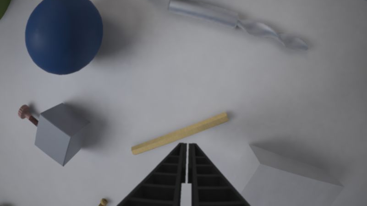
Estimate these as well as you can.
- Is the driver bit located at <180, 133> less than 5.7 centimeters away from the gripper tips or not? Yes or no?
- Yes.
